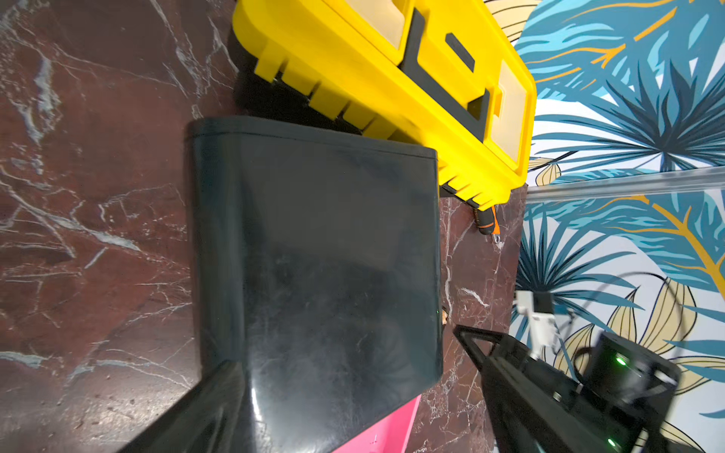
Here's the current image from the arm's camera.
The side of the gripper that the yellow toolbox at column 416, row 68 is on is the right.
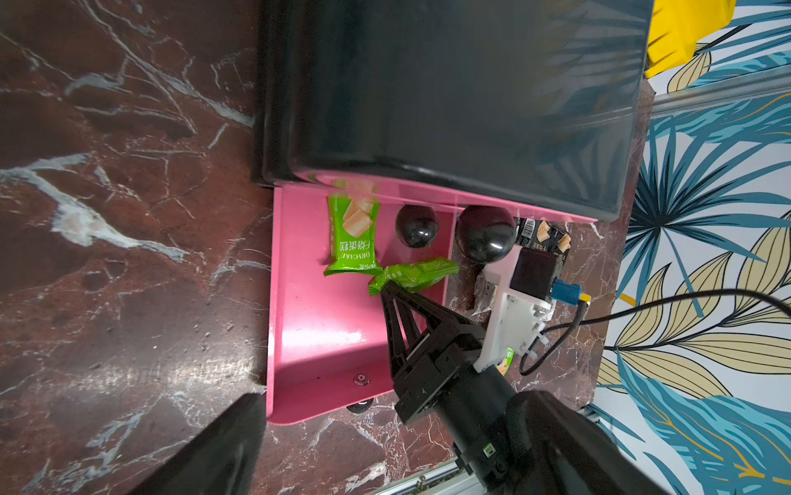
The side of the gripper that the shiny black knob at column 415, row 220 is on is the right.
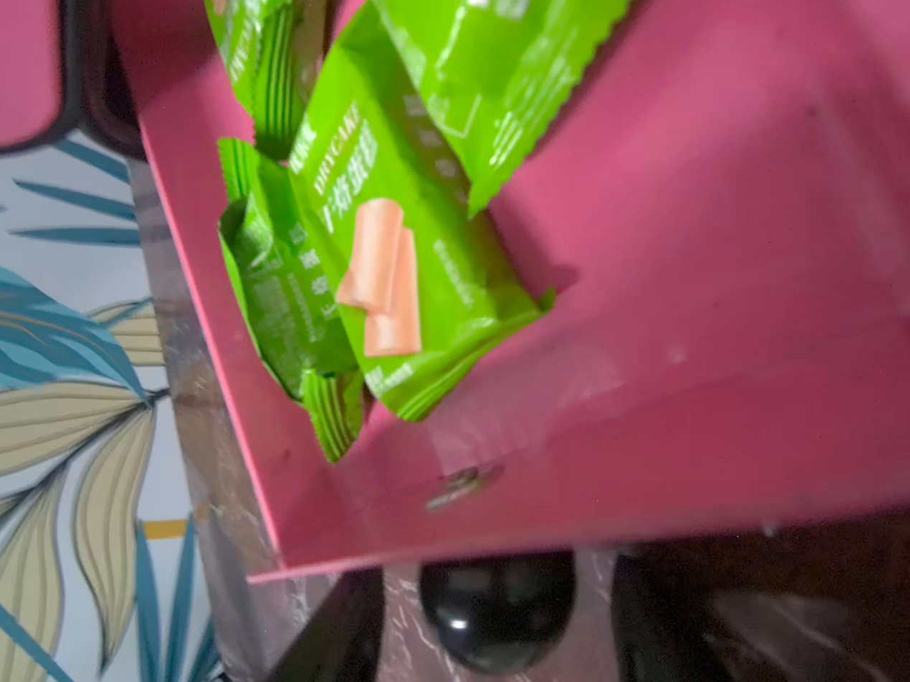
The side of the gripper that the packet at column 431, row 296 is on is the left.
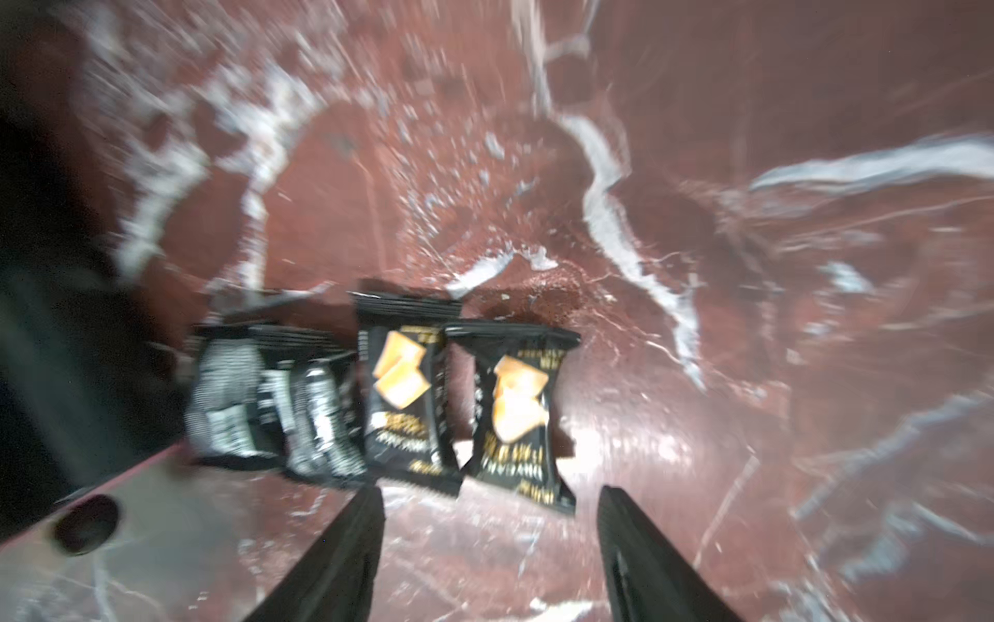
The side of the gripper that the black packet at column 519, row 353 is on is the right.
